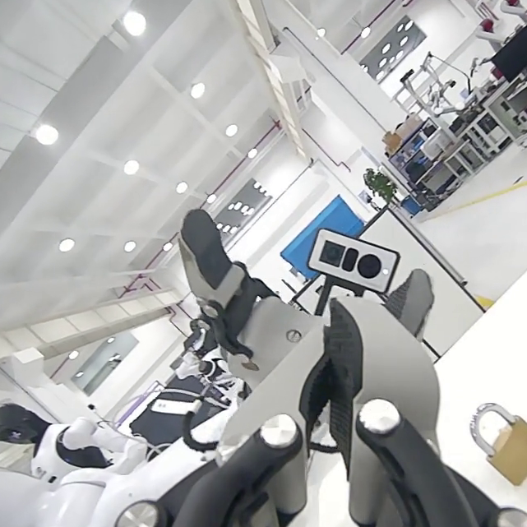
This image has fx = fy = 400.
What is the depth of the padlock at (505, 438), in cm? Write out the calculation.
True size ≈ 4.1 cm
Edge pixels: (488, 458), (523, 419)
Size in pixels = sqrt((523 - 488)^2 + (458 - 419)^2) = 52 px
Depth = focal length * true size / size in pixels = 400 * 4.1 / 52 = 31.5 cm
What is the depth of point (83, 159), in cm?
378.7
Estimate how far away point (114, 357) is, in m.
5.73
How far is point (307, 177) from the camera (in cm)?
592.8
